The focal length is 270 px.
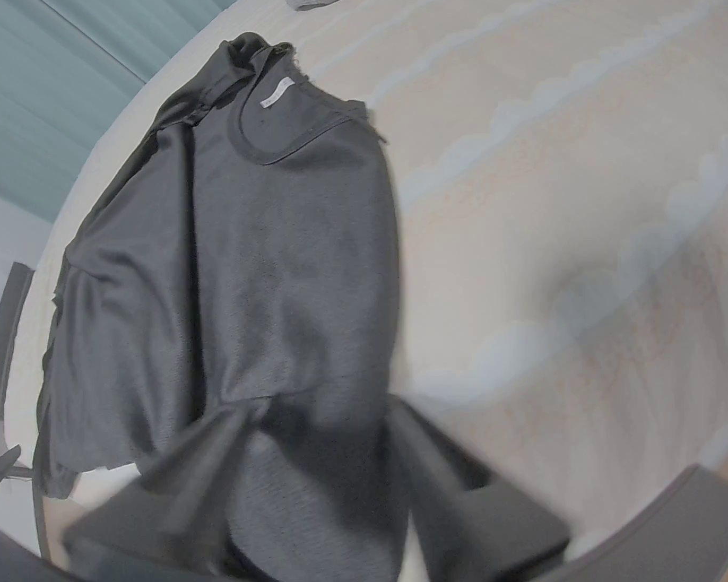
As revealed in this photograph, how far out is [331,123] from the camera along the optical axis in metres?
0.135

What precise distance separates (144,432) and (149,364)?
0.137 ft

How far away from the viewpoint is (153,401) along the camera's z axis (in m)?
0.124

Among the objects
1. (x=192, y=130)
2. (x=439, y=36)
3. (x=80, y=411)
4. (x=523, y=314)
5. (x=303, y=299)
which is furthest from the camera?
(x=192, y=130)

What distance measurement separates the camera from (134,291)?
0.169 metres

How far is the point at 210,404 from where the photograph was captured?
0.115 m

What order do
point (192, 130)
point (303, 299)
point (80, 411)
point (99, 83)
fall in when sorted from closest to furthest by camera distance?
point (303, 299) → point (80, 411) → point (192, 130) → point (99, 83)

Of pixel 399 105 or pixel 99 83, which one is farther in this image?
pixel 99 83

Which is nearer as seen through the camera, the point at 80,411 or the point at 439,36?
the point at 439,36

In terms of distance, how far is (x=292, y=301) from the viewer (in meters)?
0.114

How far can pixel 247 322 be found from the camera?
11.9 cm

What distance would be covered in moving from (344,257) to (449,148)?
68mm

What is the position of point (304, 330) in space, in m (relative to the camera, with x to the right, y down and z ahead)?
(-0.023, 0.016, 0.107)

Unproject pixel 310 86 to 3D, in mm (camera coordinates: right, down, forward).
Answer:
(-33, -147, 164)

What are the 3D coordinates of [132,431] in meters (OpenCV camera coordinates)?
(-0.139, 0.094, 0.125)

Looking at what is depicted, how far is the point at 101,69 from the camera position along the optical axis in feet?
2.410

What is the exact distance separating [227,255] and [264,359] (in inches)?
2.60

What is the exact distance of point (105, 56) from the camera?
0.690 metres

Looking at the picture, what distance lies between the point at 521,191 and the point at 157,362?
20.0 cm

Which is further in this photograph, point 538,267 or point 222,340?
point 222,340

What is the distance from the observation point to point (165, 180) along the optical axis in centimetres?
20.6

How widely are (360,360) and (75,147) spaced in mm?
2271

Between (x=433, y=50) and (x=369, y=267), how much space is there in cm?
14.8
